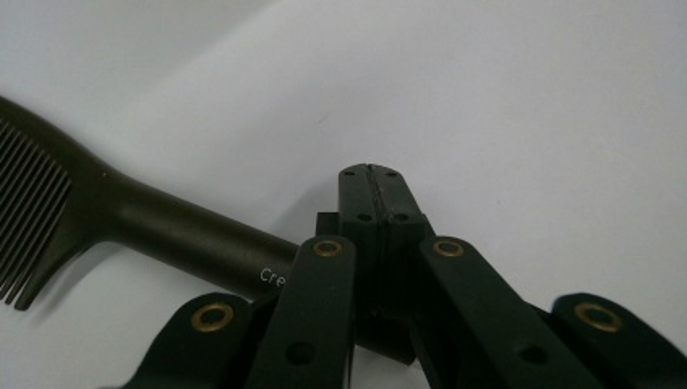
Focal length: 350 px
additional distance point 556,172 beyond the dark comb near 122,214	2.6 cm.
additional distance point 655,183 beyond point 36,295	2.4 cm.
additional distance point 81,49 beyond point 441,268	6.0 cm.
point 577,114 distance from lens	13.2 cm.
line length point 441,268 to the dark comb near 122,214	8.8 cm.
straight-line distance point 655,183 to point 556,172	3.7 cm.
